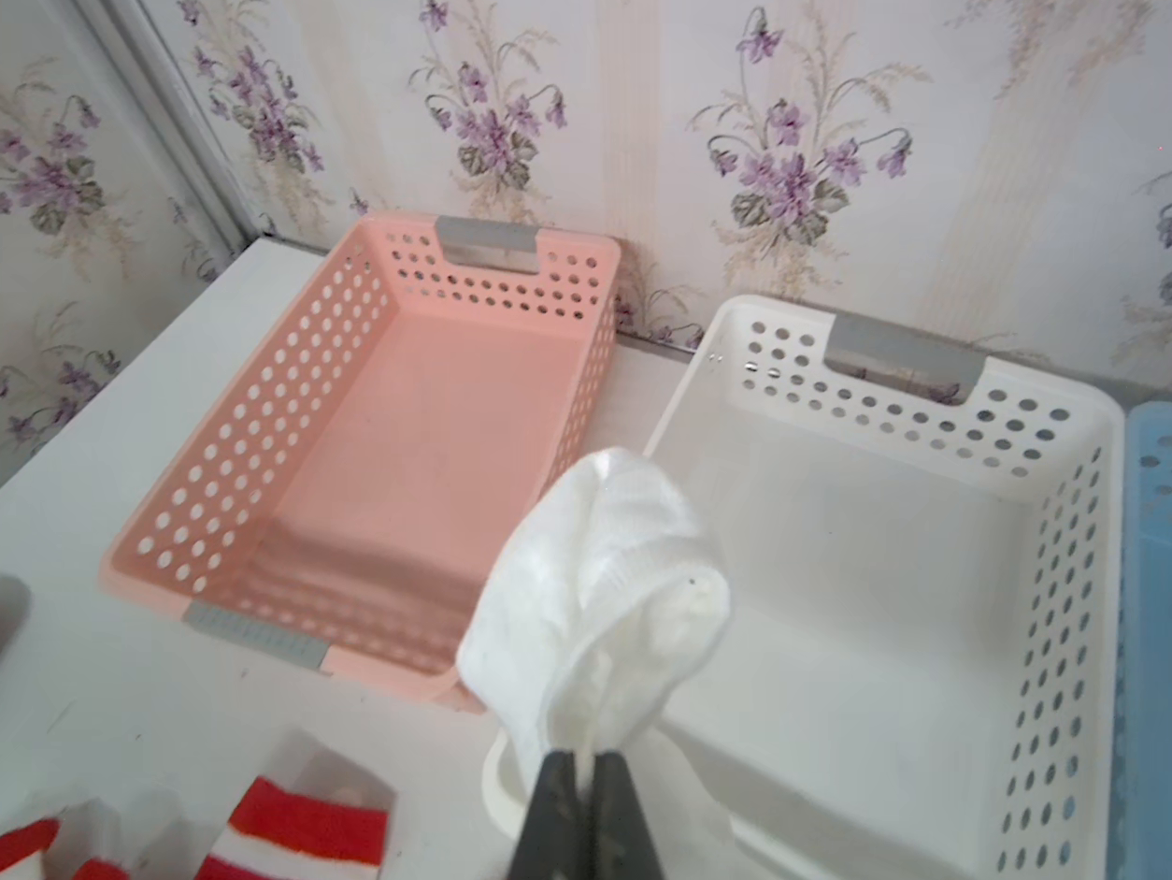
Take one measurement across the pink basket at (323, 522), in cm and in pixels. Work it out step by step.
Actual span ≈ 29.5 cm
Edges: (274, 651), (474, 221)
Apparent span = √((474 − 274)² + (651 − 221)²) = 474 px
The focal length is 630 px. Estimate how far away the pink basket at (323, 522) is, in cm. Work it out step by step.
Depth = focal length × actual span / apparent span = 630 × 29.5 / 474 = 39.2 cm
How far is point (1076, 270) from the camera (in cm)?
35.1
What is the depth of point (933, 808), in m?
0.29
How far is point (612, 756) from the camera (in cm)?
9.1
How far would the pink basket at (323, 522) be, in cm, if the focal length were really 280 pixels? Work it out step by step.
Depth = focal length × actual span / apparent span = 280 × 29.5 / 474 = 17.4 cm
